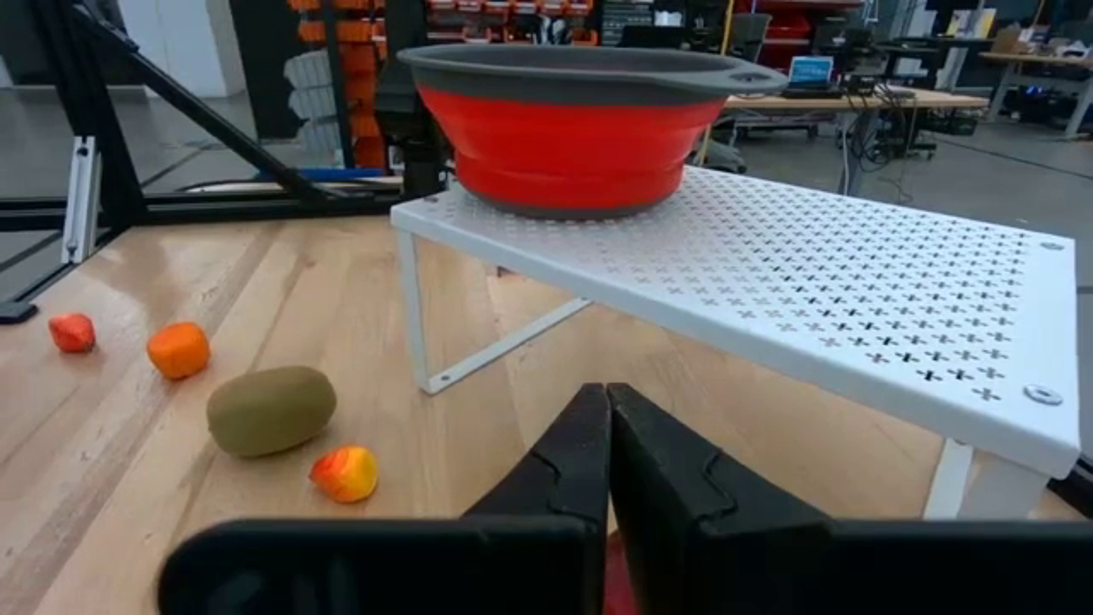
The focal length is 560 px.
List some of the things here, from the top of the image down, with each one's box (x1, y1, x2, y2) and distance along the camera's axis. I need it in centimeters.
- red collapsible bowl: [398, 44, 786, 219]; 25.2 cm
- laptop: [782, 56, 842, 99]; 246.5 cm
- orange toy fruit: [48, 313, 96, 354]; 42.2 cm
- orange toy fruit: [147, 321, 210, 379]; 39.3 cm
- green kiwi: [207, 367, 336, 458]; 32.1 cm
- orange toy fruit: [309, 446, 377, 504]; 29.5 cm

